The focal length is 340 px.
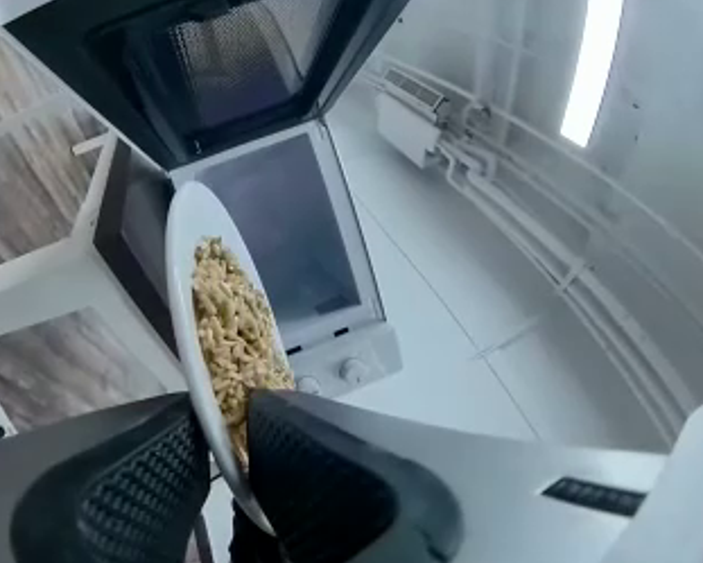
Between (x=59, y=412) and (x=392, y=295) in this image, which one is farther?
(x=392, y=295)

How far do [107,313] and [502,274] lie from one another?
3019mm

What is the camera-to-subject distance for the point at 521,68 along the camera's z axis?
2.50 m

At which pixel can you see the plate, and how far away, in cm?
[222,315], 12.3 cm

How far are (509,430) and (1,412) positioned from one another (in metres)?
2.59

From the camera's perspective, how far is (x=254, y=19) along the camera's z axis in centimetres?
16.4

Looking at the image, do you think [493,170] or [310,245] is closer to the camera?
[310,245]

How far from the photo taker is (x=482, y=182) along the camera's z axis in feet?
9.22

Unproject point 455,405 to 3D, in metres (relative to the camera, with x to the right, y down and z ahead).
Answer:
(0.689, 0.805, 2.308)

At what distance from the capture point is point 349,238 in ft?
1.67

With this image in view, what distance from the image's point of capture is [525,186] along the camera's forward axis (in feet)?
9.59

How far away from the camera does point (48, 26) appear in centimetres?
7.4

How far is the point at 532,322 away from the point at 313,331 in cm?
259.1

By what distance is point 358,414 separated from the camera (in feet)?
0.31

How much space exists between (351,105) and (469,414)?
3.91 metres

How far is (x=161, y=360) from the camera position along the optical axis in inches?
13.45

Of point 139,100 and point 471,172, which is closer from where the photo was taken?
point 139,100

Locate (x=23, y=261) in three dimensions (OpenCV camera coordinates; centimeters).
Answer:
(-27.5, -0.5, 20.5)
